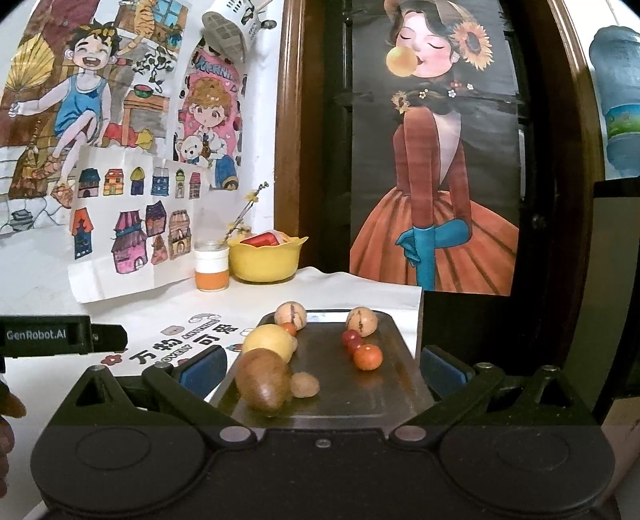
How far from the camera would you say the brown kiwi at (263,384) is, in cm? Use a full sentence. Along the camera's viewing axis, the brown kiwi at (263,384) is 24.4 cm out.
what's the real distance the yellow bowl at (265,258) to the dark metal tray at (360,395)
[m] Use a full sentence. A straight line from the yellow bowl at (265,258) to the dark metal tray at (360,395) would be 0.449 m long.
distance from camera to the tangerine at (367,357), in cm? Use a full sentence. Measured from the camera, the tangerine at (367,357) is 32.3 cm away.
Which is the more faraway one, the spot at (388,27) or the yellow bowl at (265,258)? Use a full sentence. Looking at the spot at (388,27) and the yellow bowl at (265,258), the one further back is the spot at (388,27).
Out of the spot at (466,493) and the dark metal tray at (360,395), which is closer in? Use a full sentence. Of the two, the spot at (466,493) and the dark metal tray at (360,395), the one nearest the camera is the spot at (466,493).
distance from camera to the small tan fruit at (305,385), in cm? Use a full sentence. Along the camera's viewing axis, the small tan fruit at (305,385) is 27.4 cm out.
